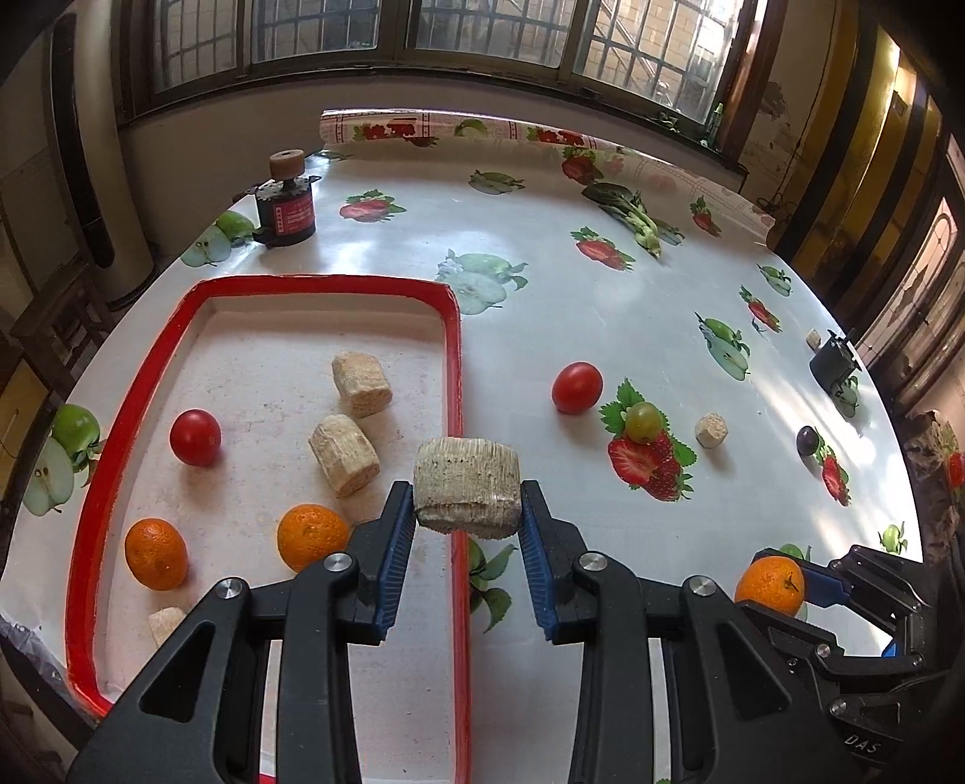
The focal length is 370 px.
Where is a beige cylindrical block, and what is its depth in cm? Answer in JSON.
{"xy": [468, 486], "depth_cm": 10.6}
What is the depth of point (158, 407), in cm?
18.7
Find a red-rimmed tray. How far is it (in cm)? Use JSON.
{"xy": [456, 362], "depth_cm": 21.6}
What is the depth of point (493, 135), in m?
0.433
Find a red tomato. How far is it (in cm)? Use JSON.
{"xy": [195, 437], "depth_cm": 16.0}
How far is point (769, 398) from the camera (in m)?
0.282
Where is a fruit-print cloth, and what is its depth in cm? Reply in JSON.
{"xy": [604, 313], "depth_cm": 30.8}
